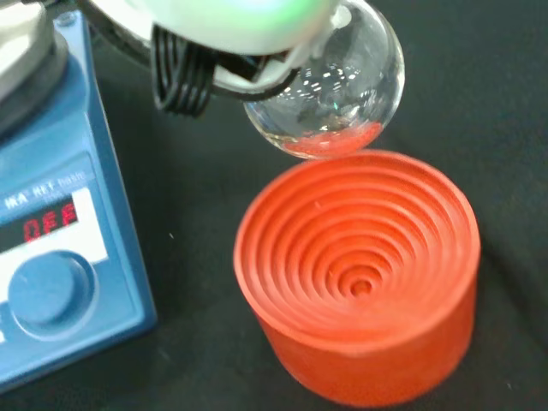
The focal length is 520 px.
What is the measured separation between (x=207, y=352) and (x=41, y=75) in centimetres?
18.8

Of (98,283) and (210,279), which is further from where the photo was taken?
(210,279)

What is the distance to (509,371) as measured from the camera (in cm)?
21.1

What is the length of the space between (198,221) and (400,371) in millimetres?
151

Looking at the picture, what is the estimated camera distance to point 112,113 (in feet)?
1.294

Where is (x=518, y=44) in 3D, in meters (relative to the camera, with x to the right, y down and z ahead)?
(0.157, -0.105, 0.343)

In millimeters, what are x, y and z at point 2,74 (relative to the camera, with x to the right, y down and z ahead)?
(-148, -71, 284)

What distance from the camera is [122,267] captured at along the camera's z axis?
9.31 inches

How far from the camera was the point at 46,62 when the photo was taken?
0.309m

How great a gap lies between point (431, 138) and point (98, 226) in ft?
0.623

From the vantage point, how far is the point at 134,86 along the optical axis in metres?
0.414

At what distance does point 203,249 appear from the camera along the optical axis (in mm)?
288

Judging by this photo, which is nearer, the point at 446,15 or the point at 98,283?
the point at 98,283

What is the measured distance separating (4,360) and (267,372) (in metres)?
0.112

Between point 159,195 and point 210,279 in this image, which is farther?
point 159,195

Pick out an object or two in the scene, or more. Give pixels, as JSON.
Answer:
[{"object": "clear round-bottom flask", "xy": [330, 107]}]

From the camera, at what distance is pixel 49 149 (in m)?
0.280

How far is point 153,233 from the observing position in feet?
0.998
